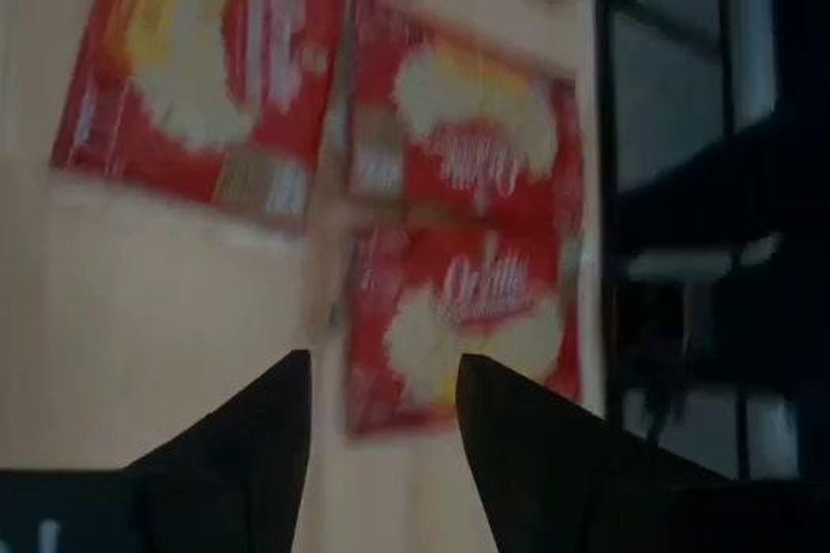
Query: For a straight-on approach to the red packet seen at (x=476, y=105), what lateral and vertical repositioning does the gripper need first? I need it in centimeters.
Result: 6.7 centimetres to the right and 5.5 centimetres up.
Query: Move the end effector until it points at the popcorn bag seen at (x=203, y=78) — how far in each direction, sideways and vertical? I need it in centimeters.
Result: 7.5 centimetres to the left and 6.6 centimetres up.
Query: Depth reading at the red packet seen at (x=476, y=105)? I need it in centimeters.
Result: 30.4 centimetres.
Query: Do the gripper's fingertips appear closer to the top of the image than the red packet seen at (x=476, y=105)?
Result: No.
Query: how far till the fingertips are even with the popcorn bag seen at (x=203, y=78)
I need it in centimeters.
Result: 15.4 centimetres.
